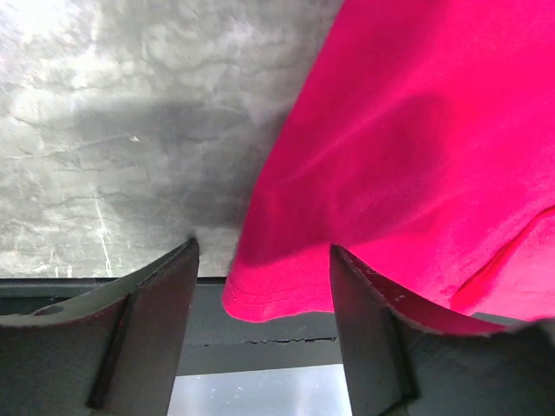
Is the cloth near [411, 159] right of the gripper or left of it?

Right.

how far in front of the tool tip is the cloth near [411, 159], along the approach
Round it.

0.01m.

